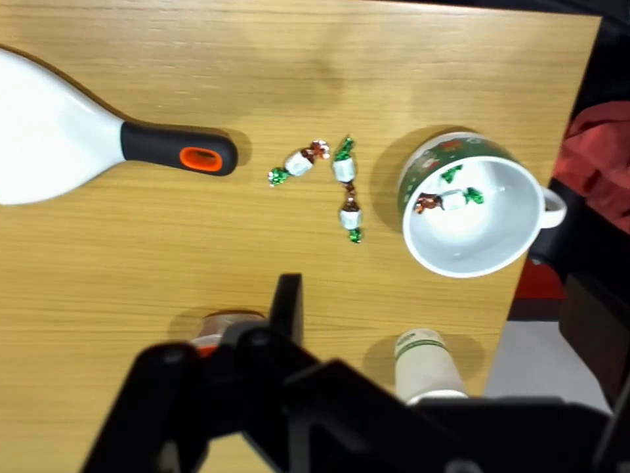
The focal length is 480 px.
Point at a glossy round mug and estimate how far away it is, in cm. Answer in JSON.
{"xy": [475, 240], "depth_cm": 47.5}
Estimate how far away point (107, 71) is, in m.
0.413
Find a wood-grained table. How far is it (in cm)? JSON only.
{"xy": [81, 275], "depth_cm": 52.5}
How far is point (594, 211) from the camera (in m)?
0.809
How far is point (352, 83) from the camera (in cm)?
42.5
